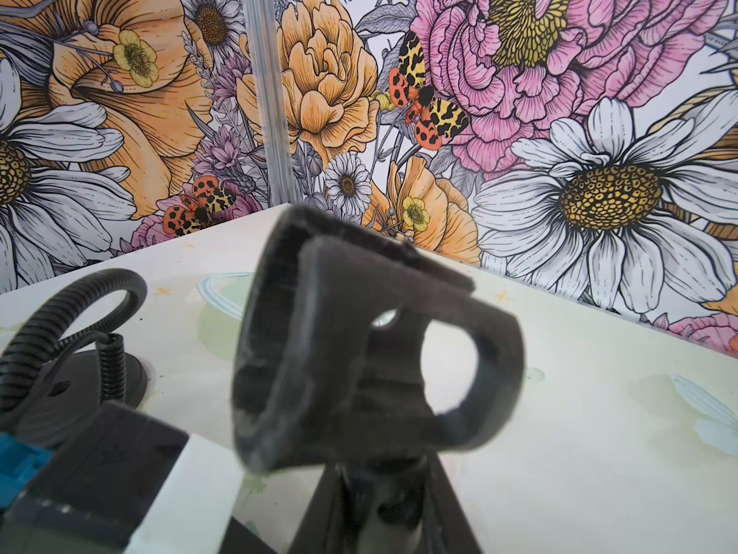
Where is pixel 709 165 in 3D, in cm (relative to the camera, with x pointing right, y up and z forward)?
(36.5, 11.1, 32.1)

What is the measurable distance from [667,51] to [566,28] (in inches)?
4.02

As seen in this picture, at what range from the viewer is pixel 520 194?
44.7 cm

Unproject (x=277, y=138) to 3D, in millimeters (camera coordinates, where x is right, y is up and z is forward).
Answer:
(-197, 277, 692)

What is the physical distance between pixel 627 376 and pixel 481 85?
38.0 centimetres

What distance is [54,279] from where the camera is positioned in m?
0.440

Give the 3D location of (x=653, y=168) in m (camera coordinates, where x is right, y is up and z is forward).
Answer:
(0.329, 0.117, 0.349)

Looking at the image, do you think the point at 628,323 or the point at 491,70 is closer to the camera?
the point at 628,323

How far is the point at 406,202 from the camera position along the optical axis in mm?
573

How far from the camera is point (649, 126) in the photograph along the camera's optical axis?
340 mm

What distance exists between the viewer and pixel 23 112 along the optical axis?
420mm

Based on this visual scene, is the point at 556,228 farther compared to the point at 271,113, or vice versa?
the point at 271,113

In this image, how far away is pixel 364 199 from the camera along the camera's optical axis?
63.1cm

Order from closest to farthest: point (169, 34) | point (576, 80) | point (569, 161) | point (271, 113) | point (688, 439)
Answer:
point (688, 439), point (576, 80), point (569, 161), point (169, 34), point (271, 113)

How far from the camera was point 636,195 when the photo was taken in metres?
0.367

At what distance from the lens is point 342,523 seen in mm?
69

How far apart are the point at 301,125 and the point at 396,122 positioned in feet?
0.765

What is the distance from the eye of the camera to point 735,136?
0.303 m

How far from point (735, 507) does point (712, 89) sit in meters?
0.352

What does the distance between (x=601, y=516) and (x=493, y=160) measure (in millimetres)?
403

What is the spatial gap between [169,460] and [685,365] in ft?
1.537

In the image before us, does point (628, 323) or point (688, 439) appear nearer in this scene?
point (688, 439)

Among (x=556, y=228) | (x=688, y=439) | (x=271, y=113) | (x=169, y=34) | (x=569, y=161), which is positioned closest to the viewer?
(x=688, y=439)
